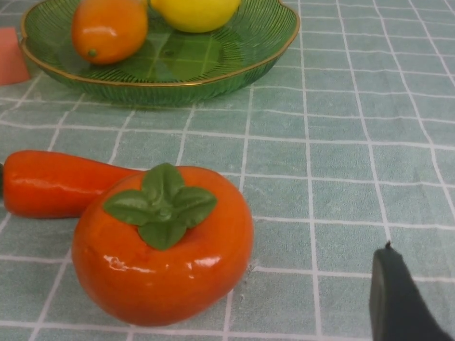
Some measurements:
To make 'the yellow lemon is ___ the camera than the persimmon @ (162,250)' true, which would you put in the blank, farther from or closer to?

Farther from

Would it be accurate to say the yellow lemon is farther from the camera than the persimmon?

Yes

